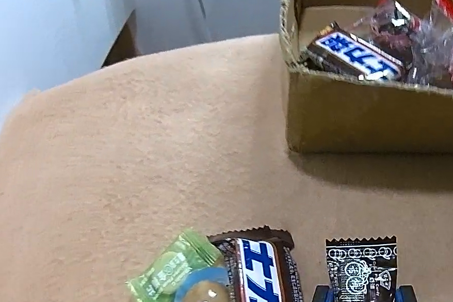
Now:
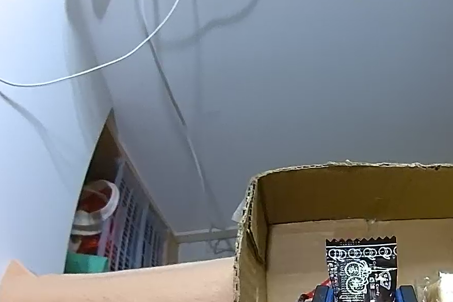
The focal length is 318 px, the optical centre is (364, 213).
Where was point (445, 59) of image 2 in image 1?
out of view
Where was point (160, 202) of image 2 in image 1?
hidden
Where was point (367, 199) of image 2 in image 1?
out of view
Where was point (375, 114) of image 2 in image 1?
hidden
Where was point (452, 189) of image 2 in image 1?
out of view
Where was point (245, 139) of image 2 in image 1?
hidden
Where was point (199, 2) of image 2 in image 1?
out of view
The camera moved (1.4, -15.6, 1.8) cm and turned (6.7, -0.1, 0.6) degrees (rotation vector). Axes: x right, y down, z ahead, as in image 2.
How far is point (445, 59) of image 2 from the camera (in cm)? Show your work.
Same point in image 1: out of view, so can't triangulate
Estimated depth ≈ 54.8 cm
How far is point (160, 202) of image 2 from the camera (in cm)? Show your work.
Same point in image 1: hidden, so can't triangulate
Estimated depth ≈ 71.1 cm
